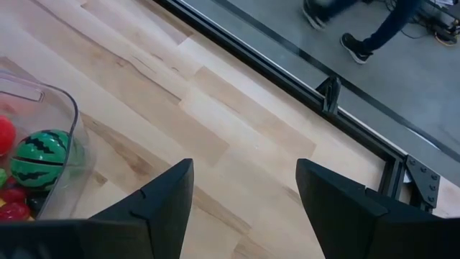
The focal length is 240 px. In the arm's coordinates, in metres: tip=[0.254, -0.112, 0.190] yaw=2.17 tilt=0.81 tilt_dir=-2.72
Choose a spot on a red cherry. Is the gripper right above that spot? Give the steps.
Red cherry: pixel (15, 211)
Going straight down, the gripper lands at: (206, 211)
Gap right in the image ≈ -0.183 m
Gap up in the image ≈ -0.011 m
Image right, in the arm's axes = (cos(yaw), sin(yaw)) = (cos(2.17), sin(2.17)) = (-0.564, 0.826)
Image up, in the arm's axes = (-sin(yaw), cos(yaw)) = (-0.826, -0.564)
Move = gap right * image right + gap up * image up = -0.183 * (-0.564, 0.826) + (-0.011) * (-0.826, -0.564) = (0.112, -0.145) m
Goal = tip + move = (0.254, -0.112) + (0.112, -0.145) = (0.366, -0.257) m
Distance to move = sqrt(0.112^2 + (-0.145)^2) = 0.183 m
Lined up (within 0.02 m)? 0.183 >= 0.02, so no
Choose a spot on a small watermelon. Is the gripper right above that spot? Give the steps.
Small watermelon: pixel (40, 152)
Going straight down, the gripper lands at: (206, 211)
Gap right in the image ≈ -0.167 m
Gap up in the image ≈ 0.041 m
Image right, in the arm's axes = (cos(yaw), sin(yaw)) = (cos(2.17), sin(2.17)) = (-0.564, 0.826)
Image up, in the arm's axes = (-sin(yaw), cos(yaw)) = (-0.826, -0.564)
Move = gap right * image right + gap up * image up = -0.167 * (-0.564, 0.826) + 0.041 * (-0.826, -0.564) = (0.060, -0.161) m
Goal = tip + move = (0.254, -0.112) + (0.060, -0.161) = (0.314, -0.273) m
Distance to move = sqrt(0.060^2 + (-0.161)^2) = 0.172 m
Lined up (within 0.02 m)? 0.172 >= 0.02, so no
